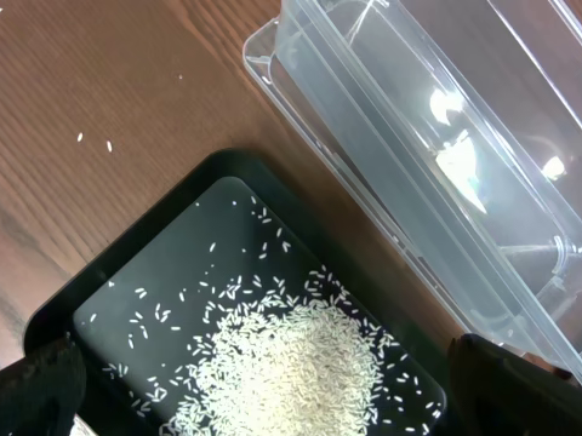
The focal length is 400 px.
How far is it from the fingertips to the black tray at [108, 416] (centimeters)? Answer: Around 22.1 cm, I'd say.
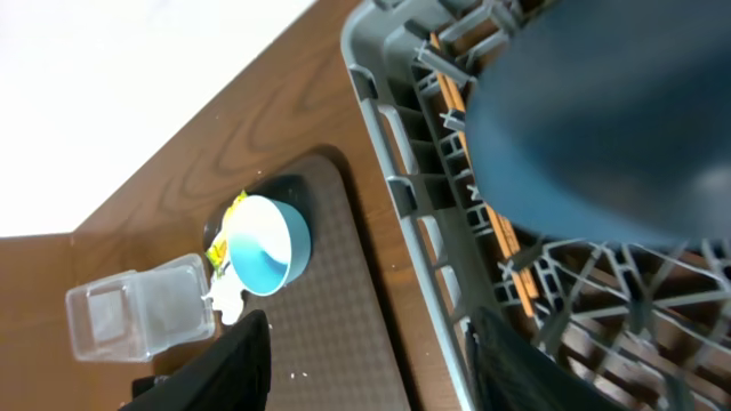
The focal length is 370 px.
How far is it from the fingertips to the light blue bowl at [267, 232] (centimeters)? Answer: Around 41.3 cm, I'd say.
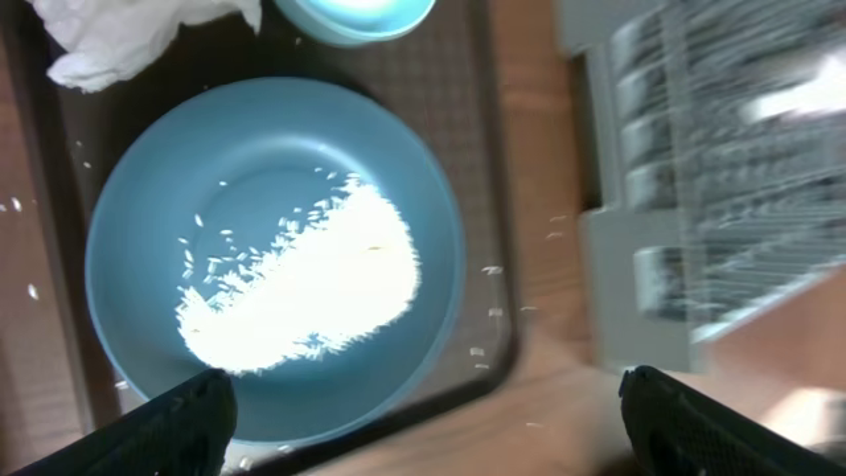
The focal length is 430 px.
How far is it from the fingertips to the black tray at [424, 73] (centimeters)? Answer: Around 28.4 cm, I'd say.
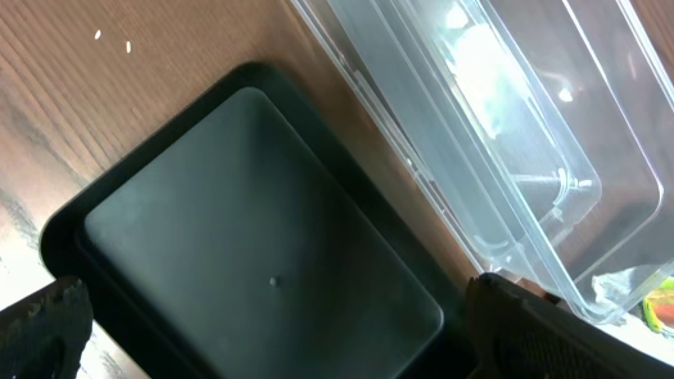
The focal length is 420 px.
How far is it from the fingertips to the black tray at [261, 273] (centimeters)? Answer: Around 21.5 cm, I'd say.
